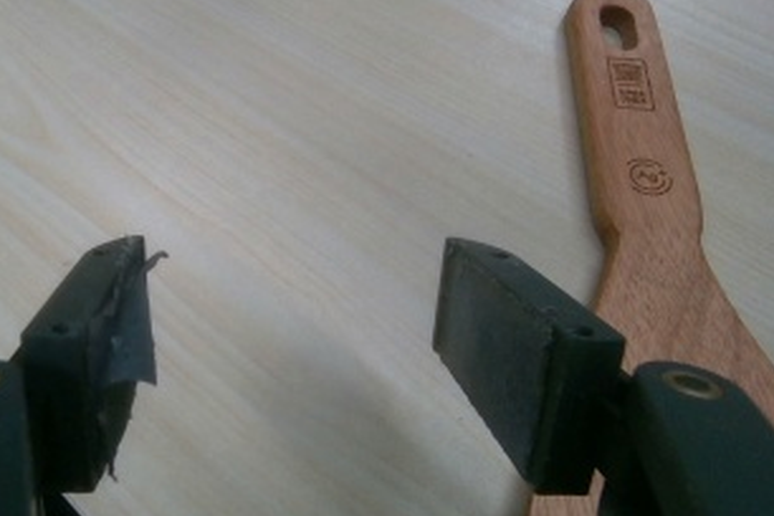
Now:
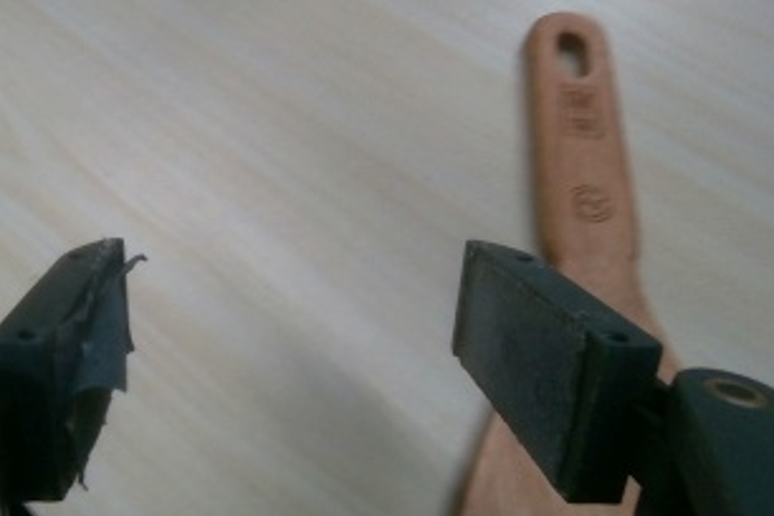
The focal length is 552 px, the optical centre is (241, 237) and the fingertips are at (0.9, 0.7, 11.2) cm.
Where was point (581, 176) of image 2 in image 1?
[635, 148]
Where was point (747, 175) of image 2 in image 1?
out of view
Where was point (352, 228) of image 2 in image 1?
[395, 208]
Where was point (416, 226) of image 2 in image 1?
[460, 204]
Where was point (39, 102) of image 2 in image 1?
[66, 88]
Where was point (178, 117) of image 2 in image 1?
[209, 100]
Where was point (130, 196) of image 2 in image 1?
[162, 179]
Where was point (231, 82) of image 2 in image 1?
[263, 64]
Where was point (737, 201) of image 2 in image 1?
out of view
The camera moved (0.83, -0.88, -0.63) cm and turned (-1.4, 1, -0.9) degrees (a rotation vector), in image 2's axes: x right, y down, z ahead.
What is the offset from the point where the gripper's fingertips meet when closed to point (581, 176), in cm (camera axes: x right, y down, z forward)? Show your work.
Match in image 1: (635, 148)
Lens distortion: small
With the camera's turn undone = (635, 148) rotated by (1.4, -1, 0.9) degrees = (624, 141)
Parallax in x = 624 - 581 = 43 px
Pixels from centre = 624 - 241 = 383 px
Depth = (focal length * move right - pixels from centre * move ahead) / parallax = (552 * 0.83 - 383 * (-0.63)) / 43 = (458.16 - (-241.29)) / 43 = 699.45 / 43 = 16.3 cm
Right of the camera = (x - centre x) * depth / focal length = (581 - 241) * 16.3 / 552 = 10.0 cm
Down from the camera = (y - centre y) * depth / focal length = (176 - 237) * 16.3 / 552 = -1.8 cm
From the fingertips = (right, down, depth) - fingertips = (10.0, -1.8, 16.3) - (0.9, 0.7, 11.2) = (9.1, -2.5, 5.1) cm
Between the fingers? no
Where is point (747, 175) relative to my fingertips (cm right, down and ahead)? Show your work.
Match in image 1: out of view, so can't triangulate
Depth: about 16.6 cm
Right of the camera: about 15.4 cm
Down from the camera: about -1.9 cm
From the fingertips = (right, down, depth) - fingertips = (15.4, -1.9, 16.6) - (0.9, 0.7, 11.2) = (14.5, -2.6, 5.4) cm
Between the fingers? no
